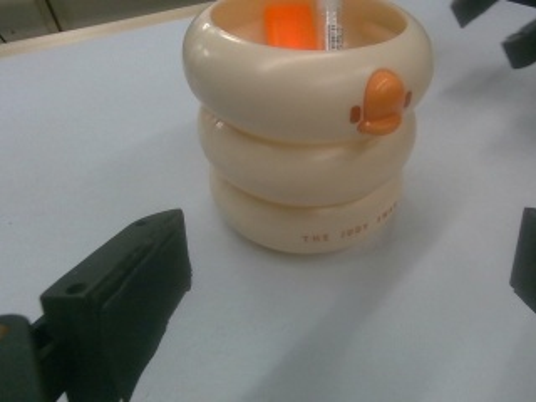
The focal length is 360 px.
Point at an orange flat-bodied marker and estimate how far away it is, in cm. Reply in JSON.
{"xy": [288, 20], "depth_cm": 16.8}
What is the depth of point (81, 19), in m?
1.261
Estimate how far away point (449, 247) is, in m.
0.189
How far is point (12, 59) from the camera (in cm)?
32.2
